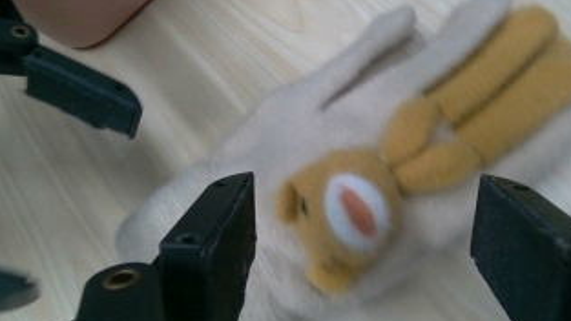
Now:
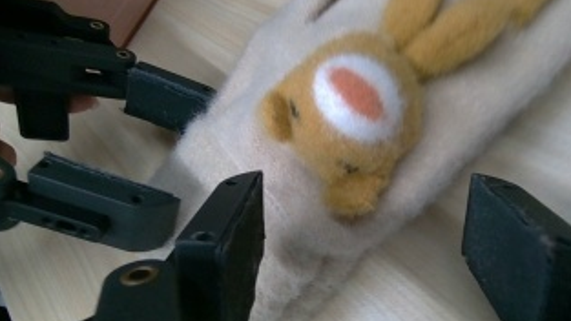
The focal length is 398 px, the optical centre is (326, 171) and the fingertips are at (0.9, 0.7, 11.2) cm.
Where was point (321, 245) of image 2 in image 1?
[300, 308]
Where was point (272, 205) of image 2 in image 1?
[263, 265]
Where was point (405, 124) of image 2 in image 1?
[387, 239]
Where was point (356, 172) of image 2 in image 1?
[342, 265]
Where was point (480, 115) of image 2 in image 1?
[438, 235]
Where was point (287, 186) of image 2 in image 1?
[280, 254]
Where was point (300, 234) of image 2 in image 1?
[284, 295]
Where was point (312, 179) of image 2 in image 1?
[304, 257]
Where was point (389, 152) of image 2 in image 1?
[370, 257]
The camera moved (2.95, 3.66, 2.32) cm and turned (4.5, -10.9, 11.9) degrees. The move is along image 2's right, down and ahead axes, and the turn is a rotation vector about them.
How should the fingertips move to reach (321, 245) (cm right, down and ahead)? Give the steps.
Match in image 1: (300, 308)
Lens distortion: small
With the camera's turn undone = (300, 308) rotated by (-4.5, 10.9, -11.9) degrees = (409, 340)
Parallax in y = 340 - 245 = 95 px
Pixels from centre = 340 - 171 = 169 px
Depth = (focal length * move down - pixels from centre * move ahead) / parallax = (398 * 3.66 - 169 * 2.32) / 95 = (1456.68 - 392.08) / 95 = 1064.6 / 95 = 11.2 cm
Right of the camera = (x - centre x) * depth / focal length = (321 - 326) * 11.2 / 398 = -0.1 cm
Down from the camera = (y - centre y) * depth / focal length = (245 - 171) * 11.2 / 398 = 2.1 cm
From the fingertips = (right, down, depth) - fingertips = (-0.1, 2.1, 11.2) - (0.9, 0.7, 11.2) = (-1.0, 1.4, 0.0) cm
Between the fingers? maybe
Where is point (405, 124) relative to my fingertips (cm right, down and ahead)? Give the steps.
Match in image 1: (387, 239)
Lens distortion: small
With the camera's turn undone = (387, 239) rotated by (-4.5, 10.9, -11.9) degrees = (486, 253)
Parallax in y = 253 - 124 = 129 px
Pixels from centre = 253 - 171 = 82 px
Depth = (focal length * move down - pixels from centre * move ahead) / parallax = (398 * 3.66 - 82 * 2.32) / 129 = (1456.68 - 190.24) / 129 = 1266.44 / 129 = 9.8 cm
Right of the camera = (x - centre x) * depth / focal length = (405 - 326) * 9.8 / 398 = 1.9 cm
Down from the camera = (y - centre y) * depth / focal length = (124 - 171) * 9.8 / 398 = -1.2 cm
From the fingertips = (right, down, depth) - fingertips = (1.9, -1.2, 9.8) - (0.9, 0.7, 11.2) = (1.0, -1.9, -1.4) cm
Between the fingers? no
